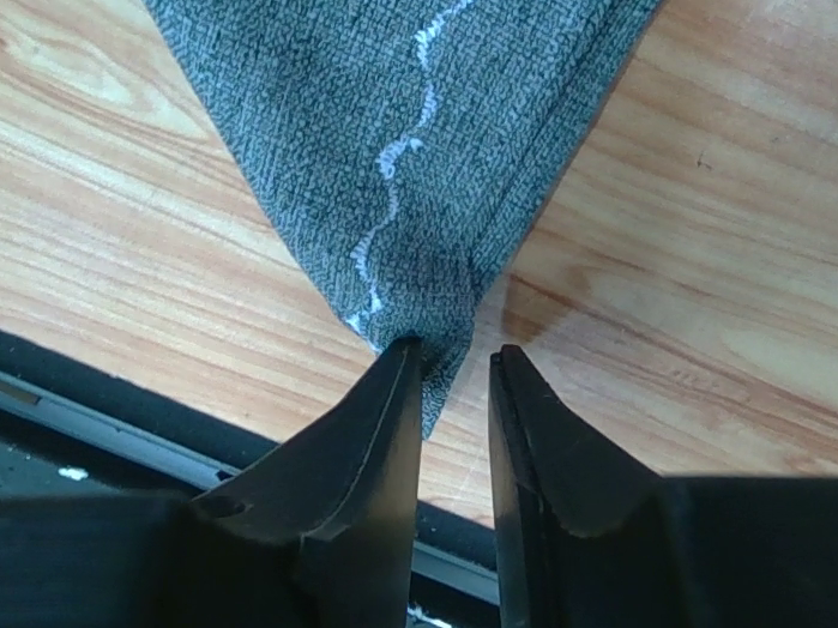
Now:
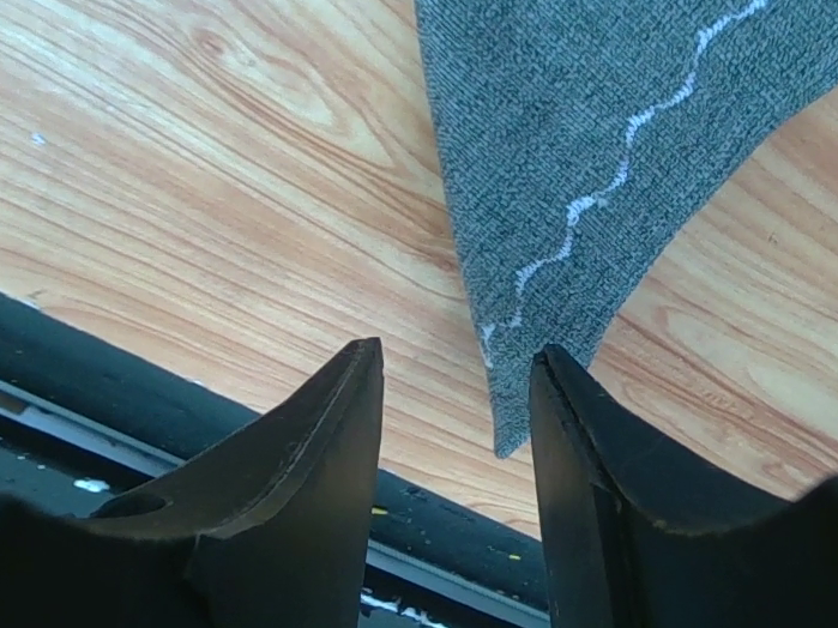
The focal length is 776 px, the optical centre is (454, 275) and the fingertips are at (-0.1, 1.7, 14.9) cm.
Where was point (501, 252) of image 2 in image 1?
[324, 239]
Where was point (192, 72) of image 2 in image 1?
out of view
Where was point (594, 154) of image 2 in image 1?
[386, 89]
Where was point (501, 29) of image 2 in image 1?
out of view
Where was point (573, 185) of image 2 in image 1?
[374, 134]
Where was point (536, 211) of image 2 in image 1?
[342, 179]
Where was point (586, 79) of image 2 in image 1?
out of view
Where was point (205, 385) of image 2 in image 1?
[129, 379]
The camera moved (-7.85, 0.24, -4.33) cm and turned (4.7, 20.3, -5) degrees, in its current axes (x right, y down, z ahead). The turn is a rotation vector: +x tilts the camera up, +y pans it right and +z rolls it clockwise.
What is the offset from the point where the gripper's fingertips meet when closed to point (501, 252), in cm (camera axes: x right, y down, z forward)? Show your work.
In image 1: (324, 239)
Lens distortion: small
Corrected for the turn = (324, 239) rotated by (-4.7, -20.3, 5) degrees = (11, 277)
Parallax in x = 11 - 501 = -490 px
Pixels from centre = 11 - 454 = -443 px
Depth = (focal length · move right - pixels from centre · move ahead) / parallax = (776 · (-7.85) - (-443) · (-4.33)) / (-490) = (-6091.6 - 1918.19) / (-490) = -8009.79 / (-490) = 16.3 cm
Right of the camera = (x - centre x) · depth / focal length = (501 - 454) · 16.3 / 776 = 1.0 cm
Down from the camera = (y - centre y) · depth / focal length = (252 - 275) · 16.3 / 776 = -0.5 cm
From the fingertips = (right, down, depth) - fingertips = (1.0, -0.5, 16.3) - (-0.1, 1.7, 14.9) = (1.1, -2.2, 1.4) cm
If I closed now, would that point be between the fingertips? no
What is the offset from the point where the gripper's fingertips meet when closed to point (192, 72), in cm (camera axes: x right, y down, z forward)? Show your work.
In image 1: out of view, so can't triangulate
Depth ≈ 15.3 cm
Right of the camera = (x - centre x) · depth / focal length = (192 - 454) · 15.3 / 776 = -5.2 cm
Down from the camera = (y - centre y) · depth / focal length = (72 - 275) · 15.3 / 776 = -4.0 cm
From the fingertips = (right, down, depth) - fingertips = (-5.2, -4.0, 15.3) - (-0.1, 1.7, 14.9) = (-5.1, -5.7, 0.4) cm
If I closed now, would that point be between the fingertips? no
